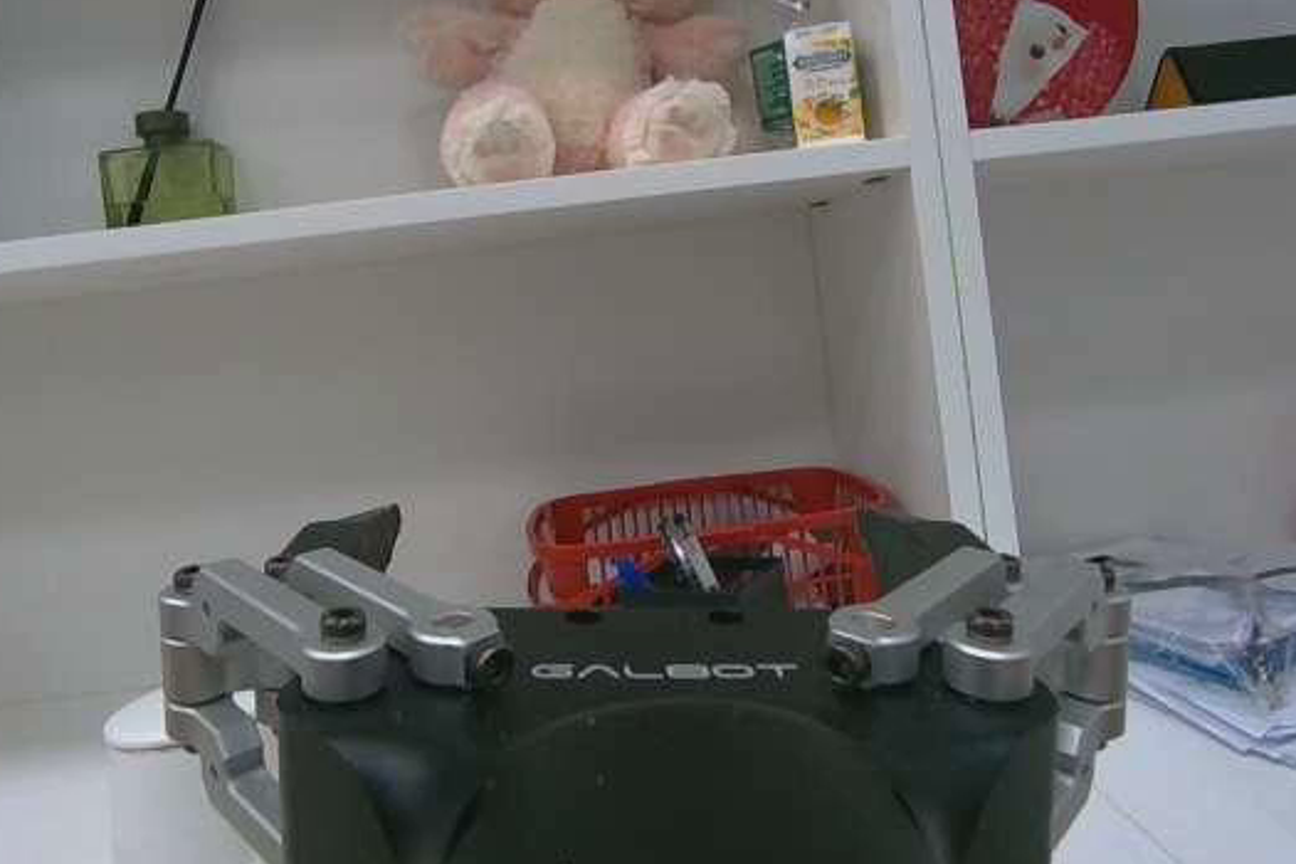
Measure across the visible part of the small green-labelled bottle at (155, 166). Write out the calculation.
True span ≈ 9.7 cm
Opposite edges: (102, 173), (230, 157)
Span in pixels = √((230 - 102)² + (173 - 157)²) = 129 px
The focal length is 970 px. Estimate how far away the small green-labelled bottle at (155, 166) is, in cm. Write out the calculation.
Depth = focal length × true span / span in pixels = 970 × 9.7 / 129 = 72.9 cm
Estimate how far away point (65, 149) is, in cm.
79.1
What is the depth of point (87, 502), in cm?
78.9
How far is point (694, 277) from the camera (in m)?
0.81
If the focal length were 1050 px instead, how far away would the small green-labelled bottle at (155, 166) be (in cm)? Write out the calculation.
Depth = focal length × true span / span in pixels = 1050 × 9.7 / 129 = 79.0 cm
